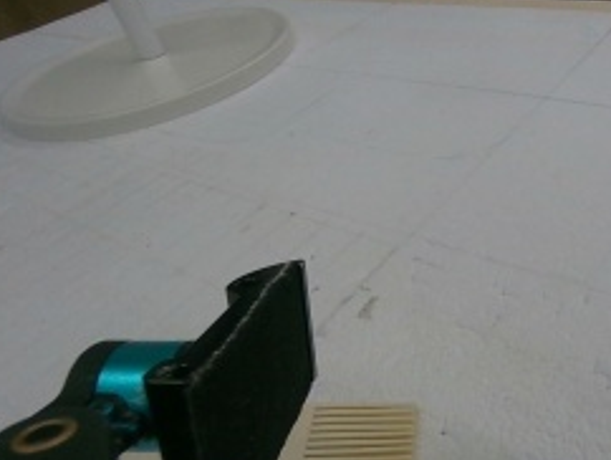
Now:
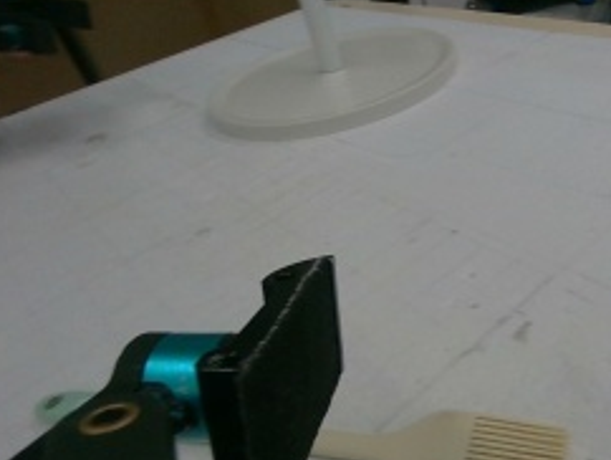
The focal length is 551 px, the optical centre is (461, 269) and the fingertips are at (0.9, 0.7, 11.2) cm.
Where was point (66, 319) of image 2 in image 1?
out of view
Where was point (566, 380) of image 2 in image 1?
[416, 352]
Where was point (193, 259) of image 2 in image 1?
out of view
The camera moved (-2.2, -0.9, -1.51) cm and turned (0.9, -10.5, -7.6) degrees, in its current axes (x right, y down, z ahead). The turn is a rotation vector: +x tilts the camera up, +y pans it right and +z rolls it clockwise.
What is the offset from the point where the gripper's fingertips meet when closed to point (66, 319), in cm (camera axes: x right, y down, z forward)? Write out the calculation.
Same point in image 1: out of view, so can't triangulate
Depth by eye: about 26.0 cm
Right of the camera: about -18.8 cm
Down from the camera: about 2.4 cm
From the fingertips = (right, down, depth) - fingertips = (-18.8, 2.4, 26.0) - (0.9, 0.7, 11.2) = (-19.7, 1.7, 14.8) cm
Between the fingers? no
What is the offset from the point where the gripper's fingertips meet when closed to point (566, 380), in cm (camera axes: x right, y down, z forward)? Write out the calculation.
Same point in image 1: (416, 352)
Lens distortion: small
Corrected for the turn = (416, 352) rotated by (-0.9, 10.5, 7.6) degrees = (506, 361)
Shift in x = 506 - 566 = -60 px
Pixels from centre = 506 - 461 = 45 px
Depth = (focal length * move right - pixels from centre * move ahead) / shift = (551 * (-2.2) - 45 * (-1.51)) / (-60) = (-1212.2 - (-67.95)) / (-60) = -1144.25 / (-60) = 19.1 cm
Right of the camera = (x - centre x) * depth / focal length = (566 - 461) * 19.1 / 551 = 3.6 cm
Down from the camera = (y - centre y) * depth / focal length = (380 - 269) * 19.1 / 551 = 3.8 cm
From the fingertips = (right, down, depth) - fingertips = (3.6, 3.8, 19.1) - (0.9, 0.7, 11.2) = (2.7, 3.1, 7.9) cm
Between the fingers? no
